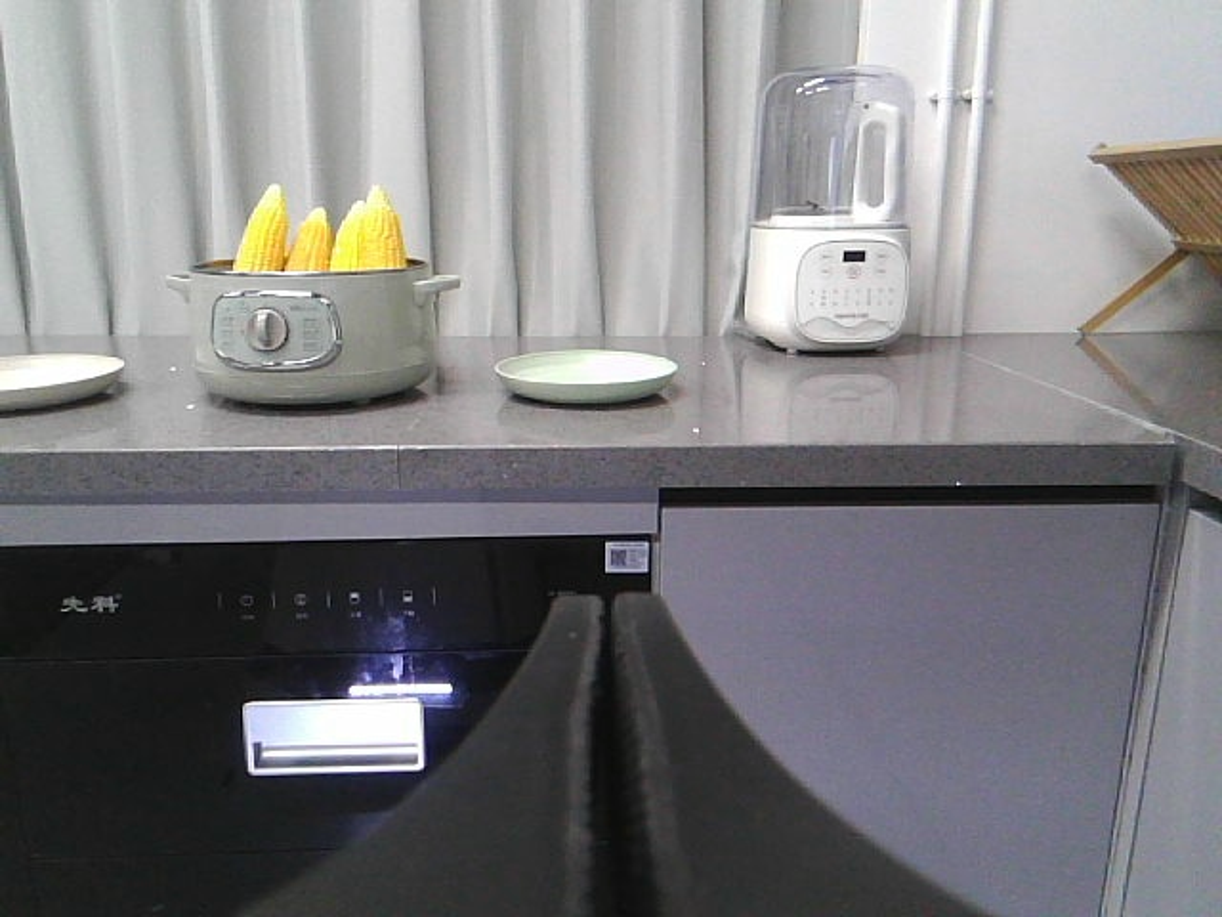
Operator: What's the physical length of the white blender? [feet]
Robot: 1.2 ft.
Operator: Checking: how far is the pot from my camera right now? [feet]
Robot: 2.9 ft.
